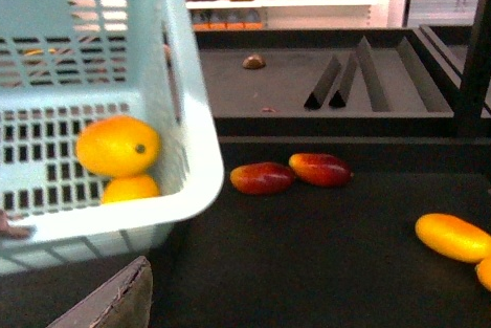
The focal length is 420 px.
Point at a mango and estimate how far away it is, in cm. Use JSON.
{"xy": [118, 146], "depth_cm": 40.6}
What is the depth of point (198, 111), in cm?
29.4
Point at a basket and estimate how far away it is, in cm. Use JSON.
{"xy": [80, 62], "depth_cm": 44.7}
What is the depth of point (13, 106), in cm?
46.0
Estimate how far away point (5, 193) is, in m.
0.425
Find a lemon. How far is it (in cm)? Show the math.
Pixel: (129, 187)
Edge pixels: (104, 192), (156, 184)
Apparent span = sqrt((156 - 104)^2 + (192 - 184)^2) = 53 px
Physical span ≈ 5.2 cm
Depth = focal length * physical span / apparent span = 420 * 5.2 / 53 = 41.2 cm
